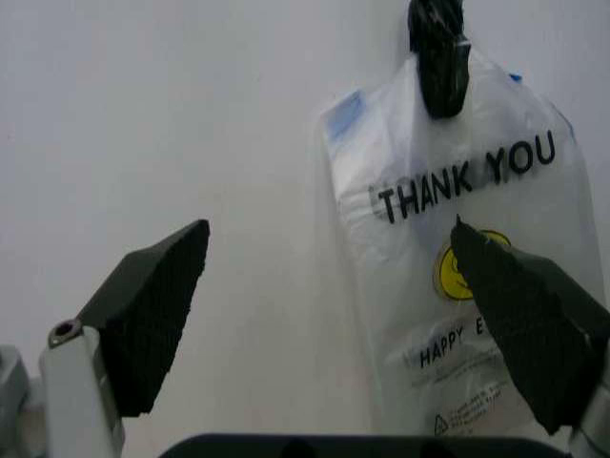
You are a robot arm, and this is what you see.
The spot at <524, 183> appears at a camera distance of 37.5 centimetres.
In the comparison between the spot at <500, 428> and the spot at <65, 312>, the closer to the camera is the spot at <65, 312>.
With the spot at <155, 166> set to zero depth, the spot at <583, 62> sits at 9.0 centimetres.
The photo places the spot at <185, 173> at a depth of 32.8 centimetres.
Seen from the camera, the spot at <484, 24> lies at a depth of 38.3 centimetres.
